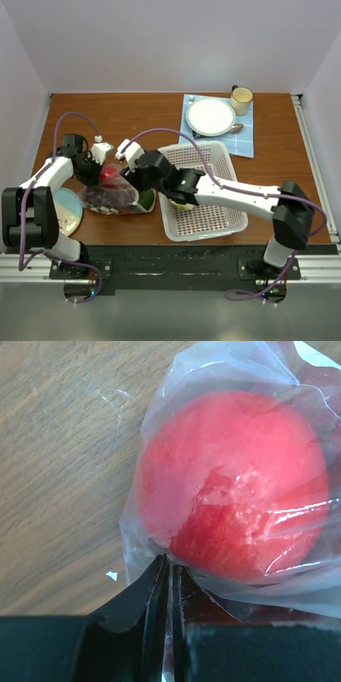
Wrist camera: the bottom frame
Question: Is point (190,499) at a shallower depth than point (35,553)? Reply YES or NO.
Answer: YES.

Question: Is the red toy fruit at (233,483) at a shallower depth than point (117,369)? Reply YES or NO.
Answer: YES.

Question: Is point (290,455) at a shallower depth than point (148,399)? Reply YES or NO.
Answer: YES.

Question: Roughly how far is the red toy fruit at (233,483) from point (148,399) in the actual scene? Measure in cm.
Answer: Roughly 7.3 cm.

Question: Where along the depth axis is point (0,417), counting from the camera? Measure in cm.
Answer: Roughly 15.1 cm.

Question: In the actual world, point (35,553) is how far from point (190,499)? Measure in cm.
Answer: Roughly 12.2 cm.

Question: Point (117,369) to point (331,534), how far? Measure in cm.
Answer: Roughly 14.4 cm.

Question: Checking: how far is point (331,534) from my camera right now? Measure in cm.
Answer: Roughly 15.6 cm.

